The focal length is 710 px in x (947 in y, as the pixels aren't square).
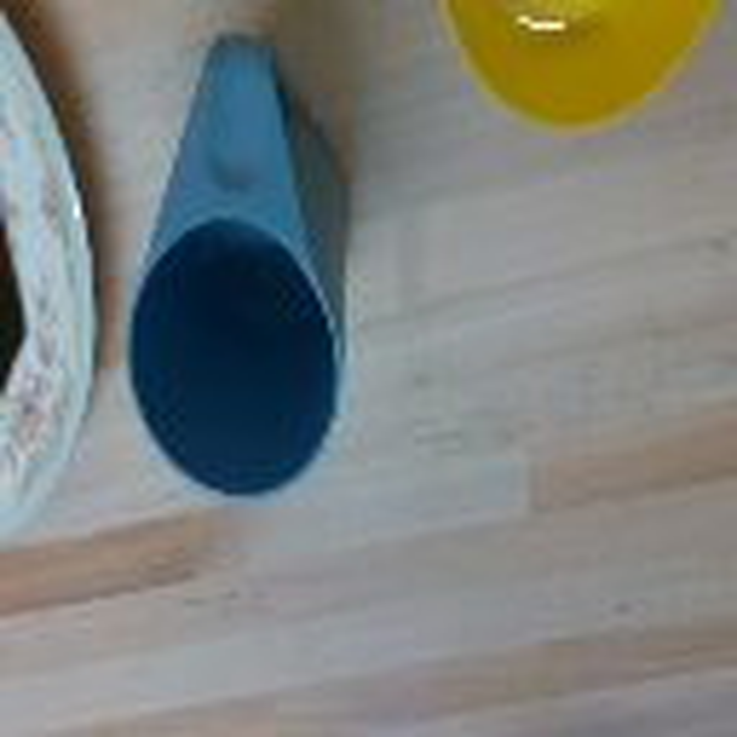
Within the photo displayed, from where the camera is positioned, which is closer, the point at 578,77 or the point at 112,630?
the point at 578,77

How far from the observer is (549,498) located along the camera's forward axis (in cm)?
39.2

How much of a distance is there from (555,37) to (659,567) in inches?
9.07

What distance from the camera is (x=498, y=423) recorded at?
376mm

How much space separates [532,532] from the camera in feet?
1.311

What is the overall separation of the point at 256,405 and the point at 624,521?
8.68 inches

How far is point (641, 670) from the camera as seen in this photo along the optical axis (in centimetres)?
43.3

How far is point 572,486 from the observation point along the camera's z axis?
15.33 inches

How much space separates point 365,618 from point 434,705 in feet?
0.215

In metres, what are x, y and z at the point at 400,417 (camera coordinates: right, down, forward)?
(0.016, 0.020, 0.375)

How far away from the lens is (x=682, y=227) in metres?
0.340

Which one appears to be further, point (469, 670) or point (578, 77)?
point (469, 670)

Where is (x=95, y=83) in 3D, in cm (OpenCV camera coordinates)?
(-12.1, -9.4, 31.7)

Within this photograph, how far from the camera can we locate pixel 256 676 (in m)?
0.431

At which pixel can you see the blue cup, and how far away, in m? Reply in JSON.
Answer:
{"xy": [238, 319], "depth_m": 0.341}

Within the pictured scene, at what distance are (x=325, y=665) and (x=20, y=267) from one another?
0.777ft

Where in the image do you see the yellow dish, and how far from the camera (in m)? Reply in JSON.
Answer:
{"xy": [578, 54], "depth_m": 0.304}

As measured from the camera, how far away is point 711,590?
412mm
